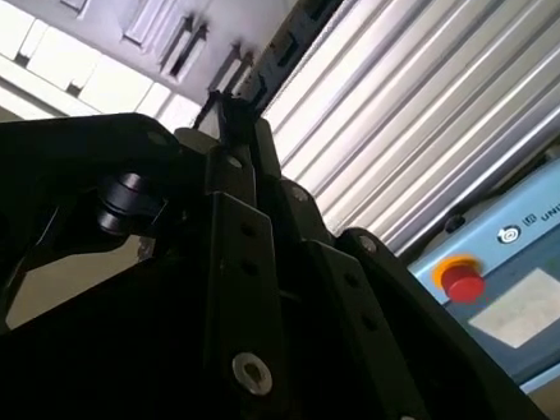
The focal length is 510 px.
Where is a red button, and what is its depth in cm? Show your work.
Location: (463, 282)
Edge pixels: (462, 264), (462, 301)
Apparent size = 301 - 264 = 37 px
Actual size: about 2.9 cm
Distance from the camera = focal length * actual size / apparent size = 510 * 2.9 / 37 = 40.0 cm
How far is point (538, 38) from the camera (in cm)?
34.1
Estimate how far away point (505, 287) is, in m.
0.409
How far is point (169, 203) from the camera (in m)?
0.108
